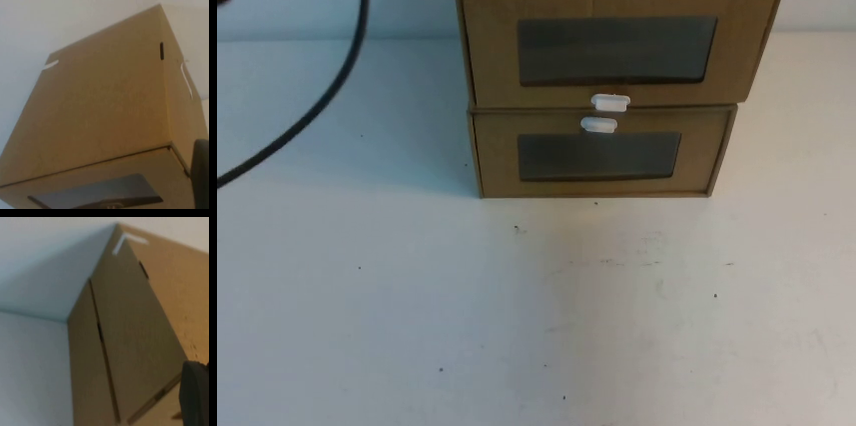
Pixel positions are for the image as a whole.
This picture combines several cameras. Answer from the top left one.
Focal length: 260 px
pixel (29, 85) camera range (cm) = 72.9
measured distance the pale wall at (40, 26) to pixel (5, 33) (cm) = 9.2
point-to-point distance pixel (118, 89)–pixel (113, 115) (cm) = 5.2
